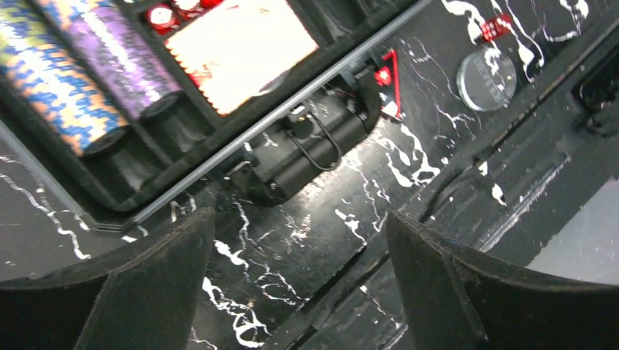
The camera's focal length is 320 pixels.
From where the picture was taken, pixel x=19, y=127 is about 19.9 centimeters away.
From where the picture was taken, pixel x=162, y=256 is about 9.5 centimeters away.
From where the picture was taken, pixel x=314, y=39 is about 24.3 centimeters away.
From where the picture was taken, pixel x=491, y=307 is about 6.6 centimeters away.
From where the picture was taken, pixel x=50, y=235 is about 24.6 centimeters away.
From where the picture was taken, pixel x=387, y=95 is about 28.3 centimeters away.
